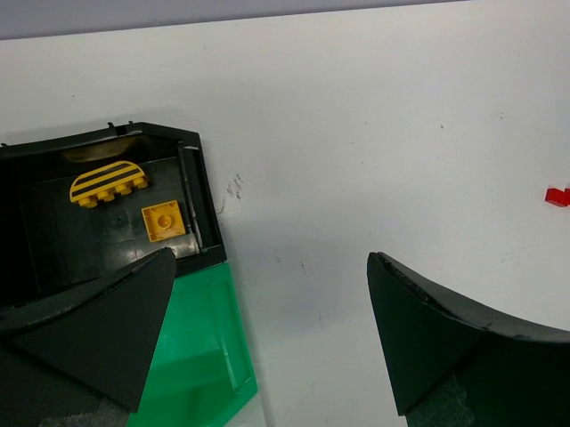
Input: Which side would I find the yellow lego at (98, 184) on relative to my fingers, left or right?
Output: Left.
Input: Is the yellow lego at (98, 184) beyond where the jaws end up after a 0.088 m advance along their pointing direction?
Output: Yep.
